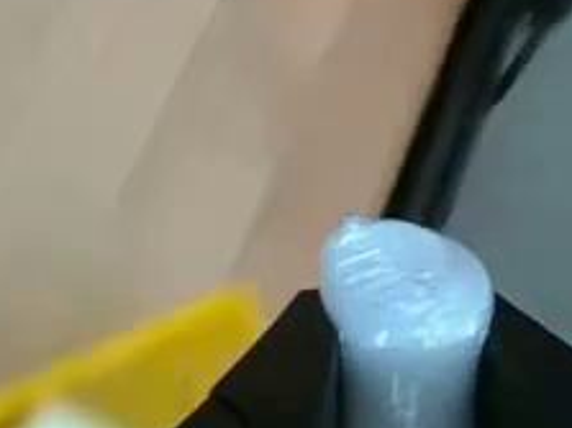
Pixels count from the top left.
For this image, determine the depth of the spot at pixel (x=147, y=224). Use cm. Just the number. 31
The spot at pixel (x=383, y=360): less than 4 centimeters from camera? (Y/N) N
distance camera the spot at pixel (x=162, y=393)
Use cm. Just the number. 31
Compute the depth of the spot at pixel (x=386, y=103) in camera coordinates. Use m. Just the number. 0.38
